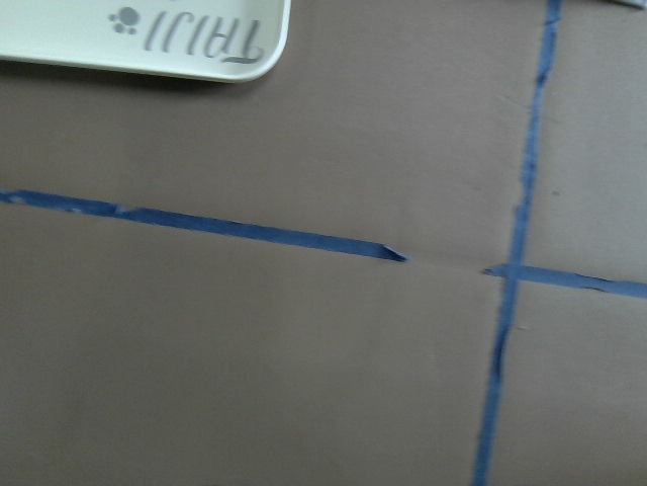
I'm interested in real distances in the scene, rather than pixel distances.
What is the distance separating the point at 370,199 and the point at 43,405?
0.253 m

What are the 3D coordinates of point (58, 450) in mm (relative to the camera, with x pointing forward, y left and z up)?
(301, 173, -135)

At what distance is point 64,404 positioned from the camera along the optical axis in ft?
0.994

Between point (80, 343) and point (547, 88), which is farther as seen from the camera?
point (547, 88)

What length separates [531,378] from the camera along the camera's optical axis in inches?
12.43

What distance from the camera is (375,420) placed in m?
0.310

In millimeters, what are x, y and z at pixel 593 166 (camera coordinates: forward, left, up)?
(324, -187, 52)

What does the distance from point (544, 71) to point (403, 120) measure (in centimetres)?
10.6

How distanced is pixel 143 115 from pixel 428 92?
0.194 meters

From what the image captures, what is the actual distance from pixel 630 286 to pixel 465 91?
17.6 cm

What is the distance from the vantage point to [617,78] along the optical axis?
328 mm

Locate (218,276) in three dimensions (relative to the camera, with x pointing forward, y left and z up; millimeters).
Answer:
(311, 70, -24)

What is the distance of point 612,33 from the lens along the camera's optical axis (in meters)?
0.329

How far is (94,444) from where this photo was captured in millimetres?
302

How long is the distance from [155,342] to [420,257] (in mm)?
185

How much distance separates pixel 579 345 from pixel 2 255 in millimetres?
390

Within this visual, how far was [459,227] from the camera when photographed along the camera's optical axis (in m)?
0.318

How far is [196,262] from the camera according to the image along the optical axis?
31.0 cm

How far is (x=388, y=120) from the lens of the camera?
0.320 metres
